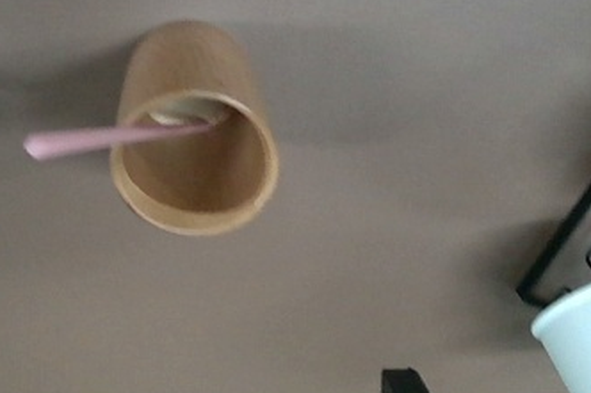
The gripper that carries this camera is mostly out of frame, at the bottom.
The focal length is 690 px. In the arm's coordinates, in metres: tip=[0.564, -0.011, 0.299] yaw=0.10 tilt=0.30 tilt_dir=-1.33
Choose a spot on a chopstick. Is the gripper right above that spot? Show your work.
Chopstick: pixel (97, 139)
Spot straight below the gripper: (182, 38)
Gap right in the picture: about -0.036 m
Gap up in the picture: about 0.004 m
Picture right, in the arm's axes = (cos(yaw), sin(yaw)) = (cos(0.10), sin(0.10)) = (0.995, 0.100)
Picture up, in the arm's axes = (-sin(yaw), cos(yaw)) = (-0.100, 0.995)
Move = gap right * picture right + gap up * picture up = -0.036 * (0.995, 0.100) + 0.004 * (-0.100, 0.995) = (-0.036, 0.000) m
New position = tip + move = (0.564, -0.011) + (-0.036, 0.000) = (0.528, -0.011) m
Distance to move = sqrt((-0.036)^2 + 0.000^2) = 0.036 m
Lined up (within 0.02 m)? 0.036 >= 0.02, so no
